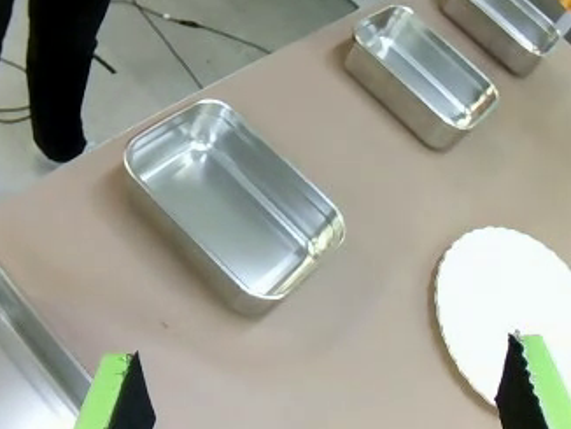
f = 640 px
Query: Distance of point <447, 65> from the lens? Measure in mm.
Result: 791
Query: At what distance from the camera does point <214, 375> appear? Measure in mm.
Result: 504
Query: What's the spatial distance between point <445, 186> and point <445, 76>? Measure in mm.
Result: 173
